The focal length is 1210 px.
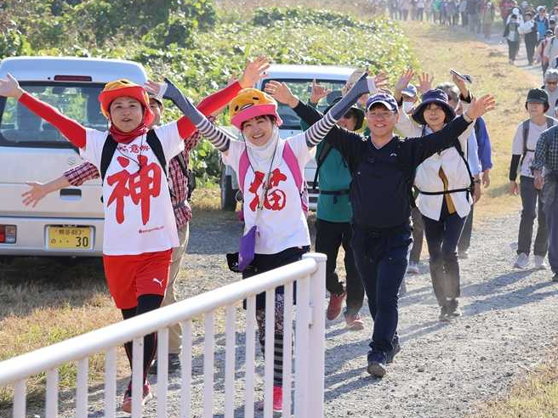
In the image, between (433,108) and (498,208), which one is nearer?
(433,108)

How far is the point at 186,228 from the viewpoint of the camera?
26.1 ft

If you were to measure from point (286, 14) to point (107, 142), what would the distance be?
132ft

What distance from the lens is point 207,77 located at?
2063 cm

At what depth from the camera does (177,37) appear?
2758cm

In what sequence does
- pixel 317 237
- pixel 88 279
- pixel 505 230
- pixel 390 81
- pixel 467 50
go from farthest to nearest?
1. pixel 467 50
2. pixel 390 81
3. pixel 505 230
4. pixel 88 279
5. pixel 317 237

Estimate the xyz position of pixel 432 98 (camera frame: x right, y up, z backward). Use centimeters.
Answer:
(112, 80, -877)

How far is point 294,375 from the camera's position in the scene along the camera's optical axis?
14.9 feet

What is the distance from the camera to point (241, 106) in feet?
21.5

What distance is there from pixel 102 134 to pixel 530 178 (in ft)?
20.2

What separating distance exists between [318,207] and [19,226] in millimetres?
2585

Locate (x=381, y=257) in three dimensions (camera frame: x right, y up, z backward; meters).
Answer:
(0.64, -0.30, -7.61)

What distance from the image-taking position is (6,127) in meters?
10.00

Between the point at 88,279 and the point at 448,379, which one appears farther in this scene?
the point at 88,279

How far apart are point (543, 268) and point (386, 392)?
474 cm

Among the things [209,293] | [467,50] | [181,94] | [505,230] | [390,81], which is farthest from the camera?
[467,50]

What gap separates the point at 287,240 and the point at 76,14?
23231 mm

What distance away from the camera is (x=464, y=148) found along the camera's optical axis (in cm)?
1012

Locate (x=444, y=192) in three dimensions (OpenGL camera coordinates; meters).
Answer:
(1.25, 0.13, -9.16)

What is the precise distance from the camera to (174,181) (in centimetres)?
738

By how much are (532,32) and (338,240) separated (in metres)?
31.9

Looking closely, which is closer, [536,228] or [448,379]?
[448,379]

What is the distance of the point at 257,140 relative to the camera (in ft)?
21.9
